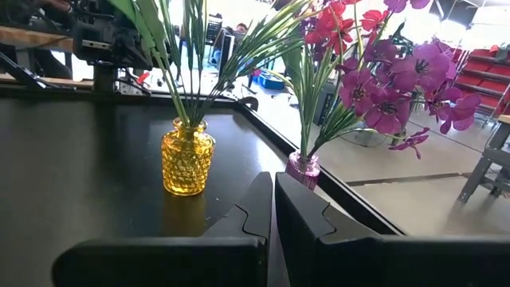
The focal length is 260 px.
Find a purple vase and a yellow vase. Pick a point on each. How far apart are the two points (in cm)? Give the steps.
Purple vase: at (304, 167), depth ≈ 36.0 cm
Yellow vase: at (188, 144), depth ≈ 34.0 cm
Difference in the image plane ≈ 15.8 cm
Depth difference = 36.0 - 34.0 = 2.0 cm
Straight-line distance = sqrt(difference in the image plane^2 + depth difference^2) = sqrt(15.8^2 + 2.0^2) = 15.9 cm
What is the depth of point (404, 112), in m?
0.24
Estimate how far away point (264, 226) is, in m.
0.06
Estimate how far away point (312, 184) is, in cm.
36.4
